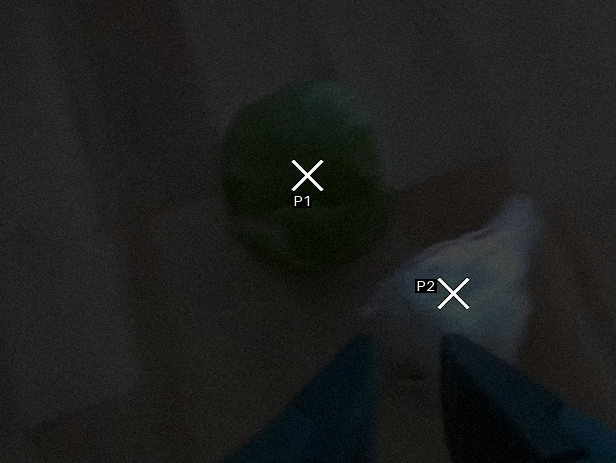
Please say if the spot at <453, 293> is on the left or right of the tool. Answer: right
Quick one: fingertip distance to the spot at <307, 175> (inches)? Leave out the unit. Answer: 2.0
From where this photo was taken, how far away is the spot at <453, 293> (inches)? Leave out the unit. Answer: 5.2
